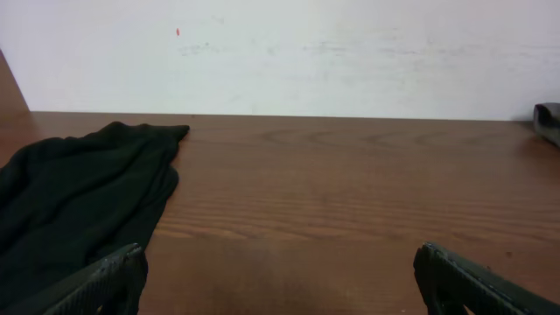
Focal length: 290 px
Can you tell if the point at x=90, y=197 is more than 10 cm away from the camera? True or false? true
Need depth of the point at x=419, y=281 from the camera. Use a full sentence. From the lens, the point at x=419, y=281 is about 9.3 cm away.
How far away does the point at x=443, y=160 sit from the point where this was shot? Use a full sentence. The distance from the camera to the point at x=443, y=160 is 47.4 cm.
So how far away from us is the point at x=346, y=220 in this picture? Use a full sentence. The camera is separated from the point at x=346, y=220 by 34.6 cm.
How distant is the point at x=242, y=230 from the point at x=254, y=31? Use a full sentence. The vector from the point at x=254, y=31 to the point at x=242, y=230 has a length of 38.6 cm.
How far into the scene is the point at x=83, y=201, counting from the camera? Use a full sentence. The point at x=83, y=201 has a depth from the camera of 32.4 cm.
